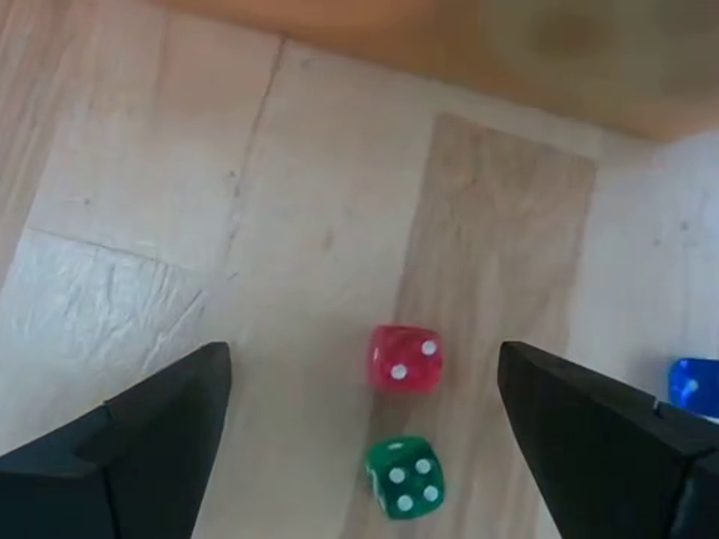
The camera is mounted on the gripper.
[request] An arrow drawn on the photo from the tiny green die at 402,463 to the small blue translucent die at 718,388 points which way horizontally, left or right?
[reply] right
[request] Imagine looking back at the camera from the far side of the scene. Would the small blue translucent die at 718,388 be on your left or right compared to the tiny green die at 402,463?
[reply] left
